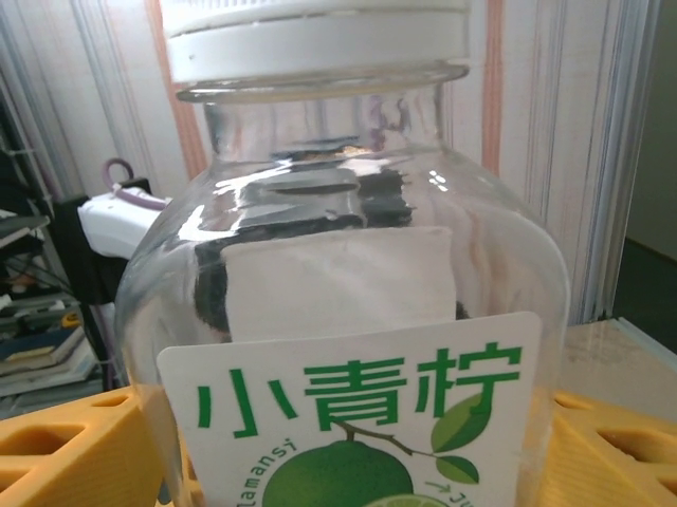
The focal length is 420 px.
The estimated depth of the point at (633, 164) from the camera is 76.3 centimeters.
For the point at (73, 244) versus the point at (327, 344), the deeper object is the point at (73, 244).
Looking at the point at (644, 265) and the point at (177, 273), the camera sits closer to the point at (177, 273).
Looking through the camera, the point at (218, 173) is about 7.7 centimeters away.
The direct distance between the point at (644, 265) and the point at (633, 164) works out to 217.7 centimeters.
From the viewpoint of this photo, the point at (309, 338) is 6.4 centimeters away.
